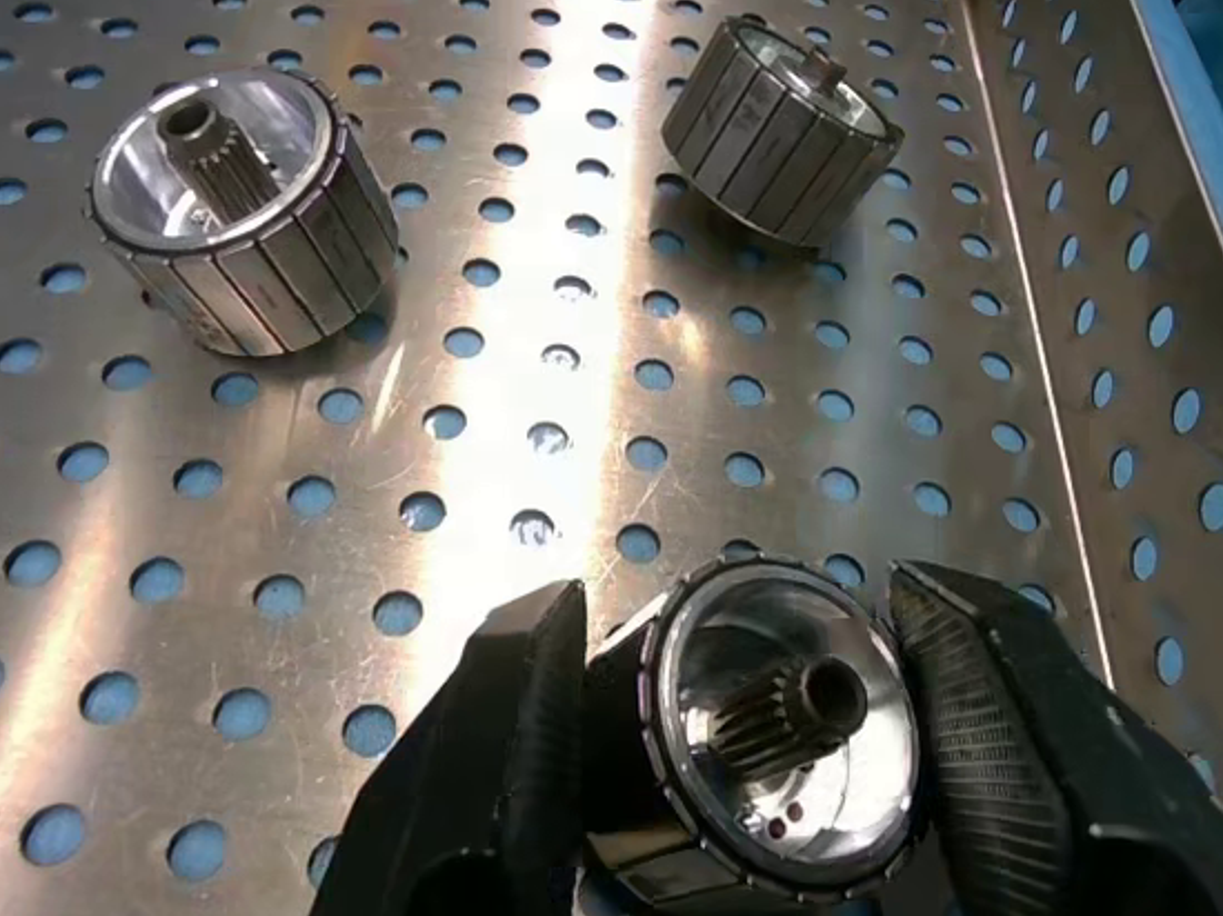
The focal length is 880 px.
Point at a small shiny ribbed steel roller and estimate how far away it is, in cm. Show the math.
Pixel: (770, 132)
Edges: (692, 76), (864, 191)
Span in the image = √((864 − 692)² + (191 − 76)²) = 207 px
Real span ≈ 3.6 cm
Depth = focal length × real span ÷ span in the image = 880 × 3.6 ÷ 207 = 15.3 cm
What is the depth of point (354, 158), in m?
0.12
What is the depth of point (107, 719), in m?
0.10
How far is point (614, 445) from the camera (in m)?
0.14
